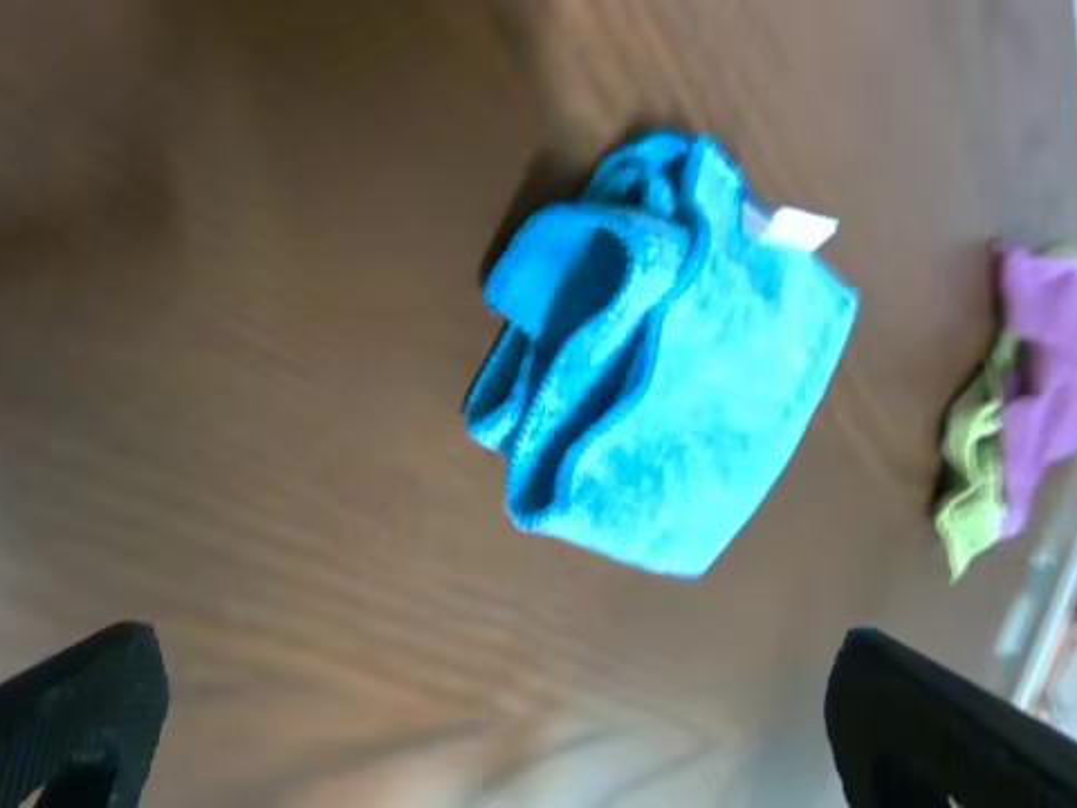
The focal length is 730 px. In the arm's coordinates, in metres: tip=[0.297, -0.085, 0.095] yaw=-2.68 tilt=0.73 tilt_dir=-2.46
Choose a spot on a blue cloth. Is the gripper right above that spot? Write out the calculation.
Blue cloth: pixel (645, 396)
Spot straight below the gripper: (184, 439)
Gap right in the image ~ 0.118 m
Gap up in the image ~ -0.002 m
Image right, in the arm's axes = (cos(yaw), sin(yaw)) = (cos(-2.68), sin(-2.68)) = (-0.895, -0.445)
Image up, in the arm's axes = (-sin(yaw), cos(yaw)) = (0.445, -0.895)
Move = gap right * image right + gap up * image up = 0.118 * (-0.895, -0.445) + (-0.002) * (0.445, -0.895) = (-0.106, -0.051) m
Target = tip + move = (0.297, -0.085) + (-0.106, -0.051) = (0.191, -0.136) m
Distance to move = sqrt((-0.106)**2 + (-0.051)**2) = 0.118 m
Lined up (within 0.02 m)? 0.118 >= 0.02, so no
